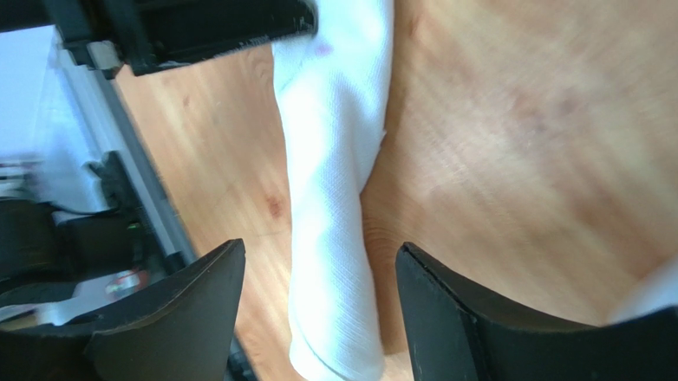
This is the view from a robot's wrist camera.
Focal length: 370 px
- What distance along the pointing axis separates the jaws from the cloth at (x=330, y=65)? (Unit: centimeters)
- About 7.8 centimetres.
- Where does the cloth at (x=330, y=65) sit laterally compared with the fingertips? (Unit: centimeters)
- 0.6 centimetres to the right.
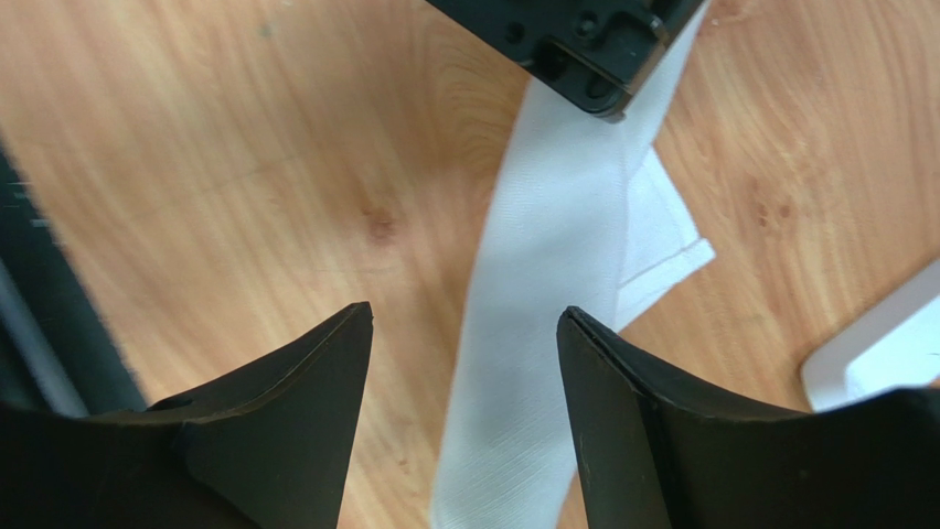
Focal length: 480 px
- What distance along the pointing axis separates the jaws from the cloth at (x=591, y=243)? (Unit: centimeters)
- About 4.9 centimetres.
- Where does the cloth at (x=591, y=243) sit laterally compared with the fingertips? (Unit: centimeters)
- 5.3 centimetres to the right.
